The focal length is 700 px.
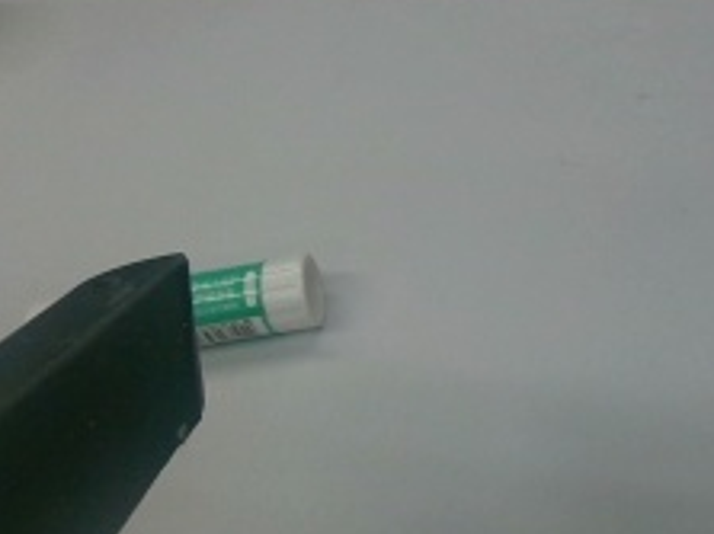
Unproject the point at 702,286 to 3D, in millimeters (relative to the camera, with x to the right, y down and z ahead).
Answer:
(114, 7, 216)

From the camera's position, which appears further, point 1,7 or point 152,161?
point 1,7

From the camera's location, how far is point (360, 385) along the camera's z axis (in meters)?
0.229

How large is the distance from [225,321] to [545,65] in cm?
18.3

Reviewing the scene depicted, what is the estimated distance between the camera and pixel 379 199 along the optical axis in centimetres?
28.0

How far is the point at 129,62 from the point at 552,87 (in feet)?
0.766

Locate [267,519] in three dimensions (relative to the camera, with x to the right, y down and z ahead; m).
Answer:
(-0.025, 0.073, 0.210)

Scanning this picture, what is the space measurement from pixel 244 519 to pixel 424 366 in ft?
0.226

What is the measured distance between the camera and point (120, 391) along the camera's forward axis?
77 mm

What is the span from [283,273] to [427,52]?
158mm

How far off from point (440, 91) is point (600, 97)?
7.3cm

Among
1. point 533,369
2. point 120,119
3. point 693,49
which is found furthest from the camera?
point 120,119

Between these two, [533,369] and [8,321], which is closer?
[533,369]

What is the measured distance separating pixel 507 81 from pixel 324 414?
17.2 cm

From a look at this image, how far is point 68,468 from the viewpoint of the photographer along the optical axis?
7.1 centimetres

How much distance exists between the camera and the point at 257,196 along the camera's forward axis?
299mm

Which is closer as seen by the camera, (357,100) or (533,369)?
(533,369)

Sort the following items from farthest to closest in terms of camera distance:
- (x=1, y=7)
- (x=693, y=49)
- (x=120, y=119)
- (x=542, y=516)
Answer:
(x=1, y=7)
(x=120, y=119)
(x=693, y=49)
(x=542, y=516)

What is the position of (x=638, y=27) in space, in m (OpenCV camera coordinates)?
(0.133, -0.114, 0.309)

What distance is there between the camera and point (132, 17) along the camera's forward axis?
0.430m

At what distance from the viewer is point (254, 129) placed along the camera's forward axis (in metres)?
0.330

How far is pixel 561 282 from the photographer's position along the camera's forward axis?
0.232 m

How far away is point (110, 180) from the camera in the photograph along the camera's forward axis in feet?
1.089
